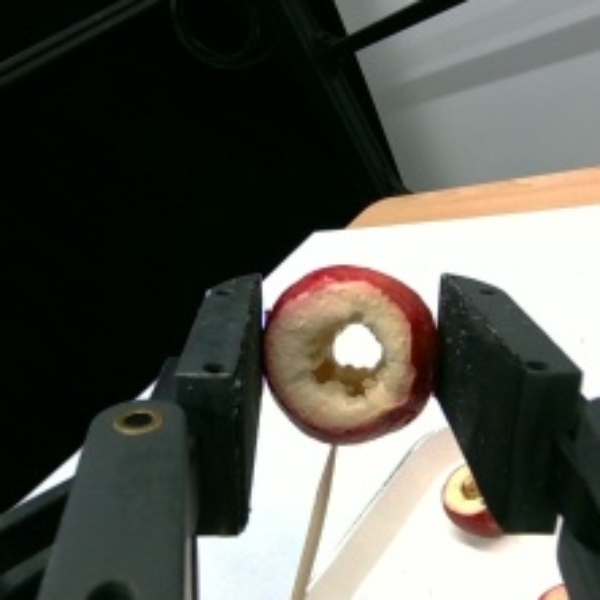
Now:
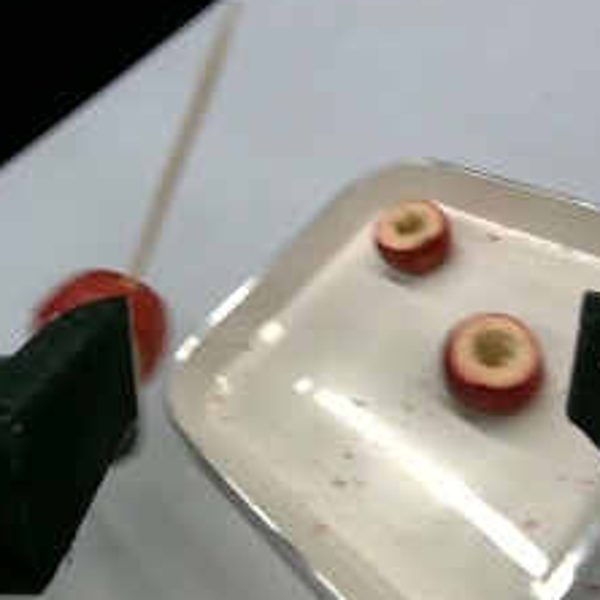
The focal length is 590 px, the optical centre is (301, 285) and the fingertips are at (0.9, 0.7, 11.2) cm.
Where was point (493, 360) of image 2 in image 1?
out of view
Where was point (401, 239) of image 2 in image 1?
[465, 502]
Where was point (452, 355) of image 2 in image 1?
out of view
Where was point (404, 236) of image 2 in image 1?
[468, 499]
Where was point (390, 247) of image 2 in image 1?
[456, 511]
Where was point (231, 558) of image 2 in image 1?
out of view
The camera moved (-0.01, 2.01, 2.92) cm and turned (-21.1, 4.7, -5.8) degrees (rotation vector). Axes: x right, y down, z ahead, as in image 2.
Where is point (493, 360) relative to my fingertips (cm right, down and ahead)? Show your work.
In image 1: out of view, so can't triangulate
Depth: about 17.8 cm
Right of the camera = (x - centre x) * depth / focal length = (493 - 301) * 17.8 / 590 = 5.8 cm
Down from the camera = (y - centre y) * depth / focal length = (360 - 285) * 17.8 / 590 = 2.3 cm
From the fingertips = (right, down, depth) - fingertips = (5.8, 2.3, 17.8) - (0.9, 0.7, 11.2) = (4.9, 1.6, 6.6) cm
Between the fingers? no
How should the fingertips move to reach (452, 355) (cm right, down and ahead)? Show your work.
In image 1: out of view, so can't triangulate
Depth: about 17.8 cm
Right of the camera = (x - centre x) * depth / focal length = (452 - 301) * 17.8 / 590 = 4.6 cm
Down from the camera = (y - centre y) * depth / focal length = (355 - 285) * 17.8 / 590 = 2.1 cm
From the fingertips = (right, down, depth) - fingertips = (4.6, 2.1, 17.8) - (0.9, 0.7, 11.2) = (3.7, 1.4, 6.6) cm
Between the fingers? no
